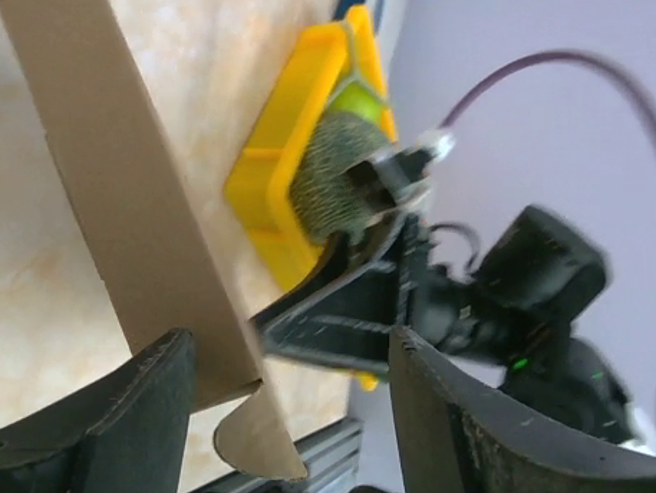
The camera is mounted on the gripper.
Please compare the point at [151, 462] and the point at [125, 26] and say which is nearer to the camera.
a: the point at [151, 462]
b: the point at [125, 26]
a: the point at [151, 462]

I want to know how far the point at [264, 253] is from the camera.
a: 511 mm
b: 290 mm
a: 511 mm

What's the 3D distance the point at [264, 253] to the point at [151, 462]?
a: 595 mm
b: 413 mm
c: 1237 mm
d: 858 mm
b: 413 mm

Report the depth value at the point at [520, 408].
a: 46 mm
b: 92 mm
b: 92 mm

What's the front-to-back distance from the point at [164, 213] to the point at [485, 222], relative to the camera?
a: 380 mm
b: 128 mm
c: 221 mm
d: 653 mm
d: 653 mm

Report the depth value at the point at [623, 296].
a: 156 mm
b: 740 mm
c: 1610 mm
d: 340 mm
b: 740 mm

